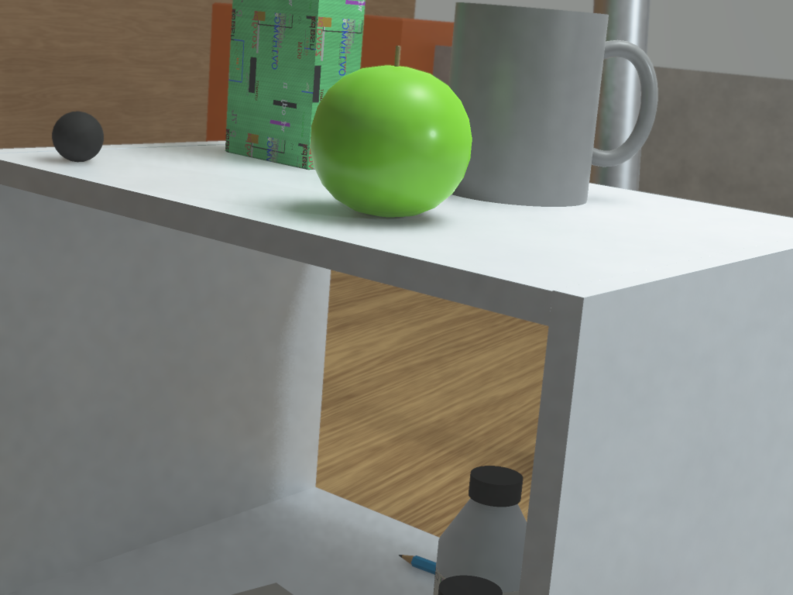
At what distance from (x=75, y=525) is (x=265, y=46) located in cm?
35.0

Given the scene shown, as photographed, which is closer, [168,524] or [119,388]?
[119,388]

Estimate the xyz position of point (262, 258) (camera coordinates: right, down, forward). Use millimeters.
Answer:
(-102, -30, 941)

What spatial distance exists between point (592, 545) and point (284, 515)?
48.7cm

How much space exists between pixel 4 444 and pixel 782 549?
1.584 ft

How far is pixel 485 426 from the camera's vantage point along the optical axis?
4.208ft

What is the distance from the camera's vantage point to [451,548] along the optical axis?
700mm

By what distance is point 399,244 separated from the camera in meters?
0.564

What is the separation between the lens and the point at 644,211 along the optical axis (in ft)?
2.392

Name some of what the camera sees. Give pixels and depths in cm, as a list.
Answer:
- ball [77, 136]: 72.3 cm
- bottle [486, 531]: 69.3 cm

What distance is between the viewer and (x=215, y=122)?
8.335 ft

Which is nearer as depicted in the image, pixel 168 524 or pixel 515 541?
pixel 515 541

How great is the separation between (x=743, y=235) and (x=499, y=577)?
230 mm

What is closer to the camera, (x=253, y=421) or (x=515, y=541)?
(x=515, y=541)

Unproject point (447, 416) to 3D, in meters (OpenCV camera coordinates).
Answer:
(0.054, 0.125, 1.305)

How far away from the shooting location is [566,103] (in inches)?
27.78

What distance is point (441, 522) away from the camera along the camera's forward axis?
103.1cm

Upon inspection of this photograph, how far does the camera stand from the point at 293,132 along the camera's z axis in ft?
2.609
